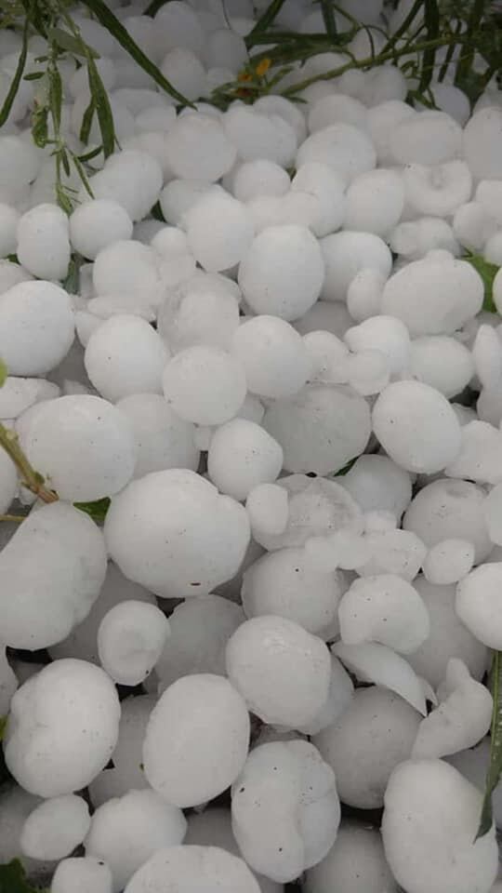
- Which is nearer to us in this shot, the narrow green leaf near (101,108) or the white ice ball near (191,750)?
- the white ice ball
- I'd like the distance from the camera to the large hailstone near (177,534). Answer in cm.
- 44.3 cm
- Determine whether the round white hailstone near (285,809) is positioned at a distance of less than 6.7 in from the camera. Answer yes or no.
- no
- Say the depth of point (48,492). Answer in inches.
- 17.6 in
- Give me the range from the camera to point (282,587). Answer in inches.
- 18.0 in
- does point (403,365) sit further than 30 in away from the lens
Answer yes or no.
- no
